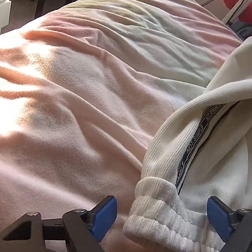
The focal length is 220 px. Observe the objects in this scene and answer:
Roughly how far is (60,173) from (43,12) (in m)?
1.530

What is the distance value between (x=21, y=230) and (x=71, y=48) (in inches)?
8.03

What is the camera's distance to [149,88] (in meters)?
0.258

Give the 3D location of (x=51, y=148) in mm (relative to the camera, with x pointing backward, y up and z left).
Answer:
(-157, -16, 57)

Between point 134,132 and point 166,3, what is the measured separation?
0.358 meters

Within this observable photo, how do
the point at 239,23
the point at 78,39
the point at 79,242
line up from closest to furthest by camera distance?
the point at 79,242 → the point at 78,39 → the point at 239,23

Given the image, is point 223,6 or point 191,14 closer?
point 191,14

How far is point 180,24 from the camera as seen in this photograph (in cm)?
39.1

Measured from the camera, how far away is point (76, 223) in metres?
0.086

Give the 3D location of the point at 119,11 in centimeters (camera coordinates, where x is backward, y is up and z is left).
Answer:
(-33.8, 19.7, 1.9)

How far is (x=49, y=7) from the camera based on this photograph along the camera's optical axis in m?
1.359

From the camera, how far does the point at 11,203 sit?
123 millimetres

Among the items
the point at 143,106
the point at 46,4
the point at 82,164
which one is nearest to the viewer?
the point at 82,164

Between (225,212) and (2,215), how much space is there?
0.448 ft

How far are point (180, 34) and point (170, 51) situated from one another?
7.7 centimetres

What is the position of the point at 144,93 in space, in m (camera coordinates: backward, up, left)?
(-0.240, 0.037, -0.020)

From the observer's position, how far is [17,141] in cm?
15.1

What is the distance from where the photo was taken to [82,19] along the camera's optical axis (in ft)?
0.931

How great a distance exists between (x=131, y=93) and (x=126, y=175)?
95 mm

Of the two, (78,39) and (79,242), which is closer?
(79,242)

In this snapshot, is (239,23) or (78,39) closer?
(78,39)

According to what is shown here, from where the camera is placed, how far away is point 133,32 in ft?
1.033

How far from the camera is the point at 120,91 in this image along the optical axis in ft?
0.743
